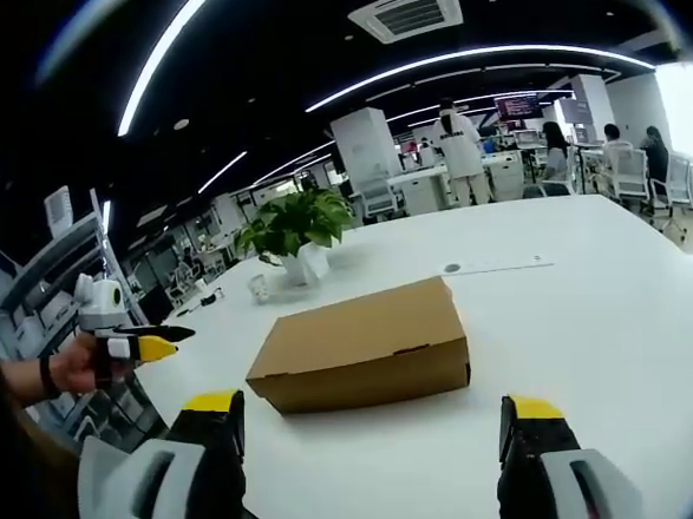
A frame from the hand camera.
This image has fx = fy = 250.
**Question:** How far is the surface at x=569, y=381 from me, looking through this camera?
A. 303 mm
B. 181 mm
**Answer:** B

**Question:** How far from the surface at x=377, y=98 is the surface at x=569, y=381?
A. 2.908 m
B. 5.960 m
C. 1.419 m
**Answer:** B

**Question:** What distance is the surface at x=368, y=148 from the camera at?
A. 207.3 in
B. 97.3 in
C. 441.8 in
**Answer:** A

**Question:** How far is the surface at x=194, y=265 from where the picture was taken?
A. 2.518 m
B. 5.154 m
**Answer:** B

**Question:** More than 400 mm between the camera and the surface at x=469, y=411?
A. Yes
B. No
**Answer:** B

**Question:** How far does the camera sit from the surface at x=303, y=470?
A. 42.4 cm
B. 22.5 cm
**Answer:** B

